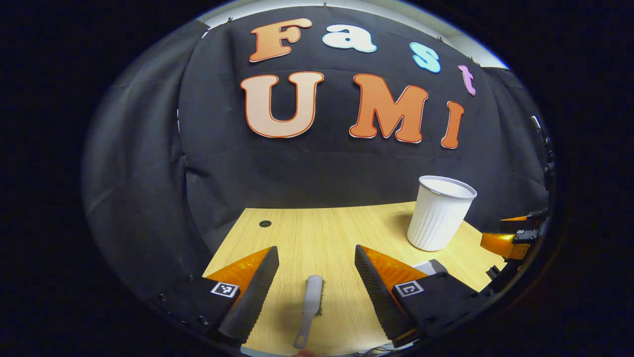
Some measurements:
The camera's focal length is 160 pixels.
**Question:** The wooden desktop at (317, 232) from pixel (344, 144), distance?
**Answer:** 32.5 cm.

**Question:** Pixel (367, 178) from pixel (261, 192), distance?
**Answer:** 38.0 cm.

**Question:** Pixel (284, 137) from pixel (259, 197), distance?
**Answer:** 26.2 cm.

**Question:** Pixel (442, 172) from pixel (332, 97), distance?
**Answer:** 59.0 cm.

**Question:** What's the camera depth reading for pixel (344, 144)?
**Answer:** 47.1 cm.

